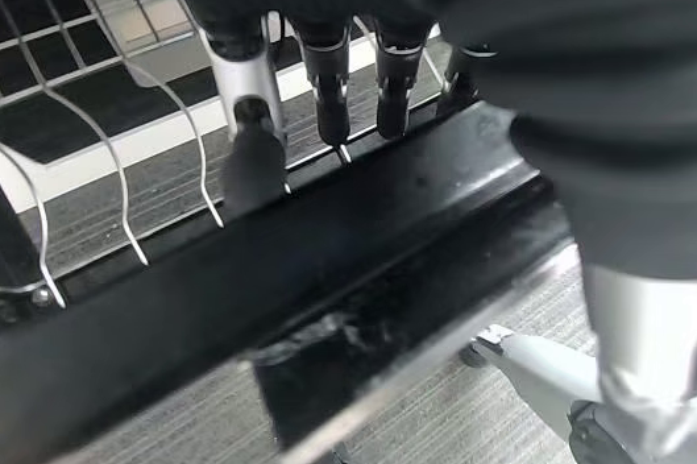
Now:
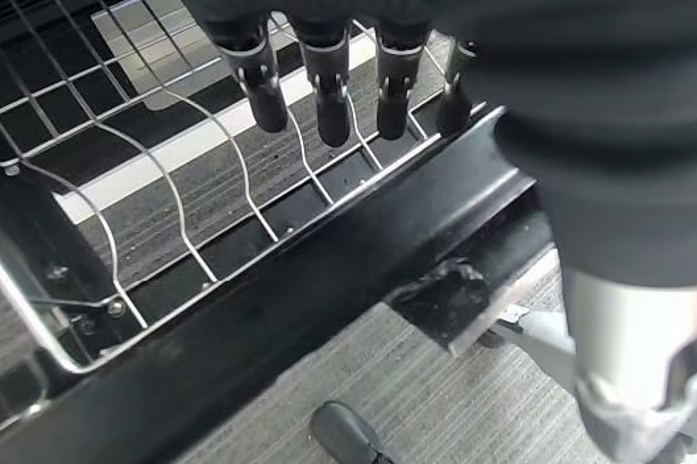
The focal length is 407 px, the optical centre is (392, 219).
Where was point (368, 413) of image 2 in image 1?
hidden
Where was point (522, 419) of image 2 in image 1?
[496, 443]
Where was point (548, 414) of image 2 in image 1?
[524, 441]
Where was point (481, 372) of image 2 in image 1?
[460, 391]
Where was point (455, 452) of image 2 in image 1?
out of view
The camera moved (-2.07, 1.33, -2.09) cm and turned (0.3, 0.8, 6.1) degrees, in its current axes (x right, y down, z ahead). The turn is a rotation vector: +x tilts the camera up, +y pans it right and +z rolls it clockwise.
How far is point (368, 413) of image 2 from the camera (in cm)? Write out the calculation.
Same point in image 1: hidden, so can't triangulate
Estimated depth ≈ 66.6 cm
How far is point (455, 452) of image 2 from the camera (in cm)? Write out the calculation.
Same point in image 1: out of view, so can't triangulate
Estimated depth ≈ 68.3 cm
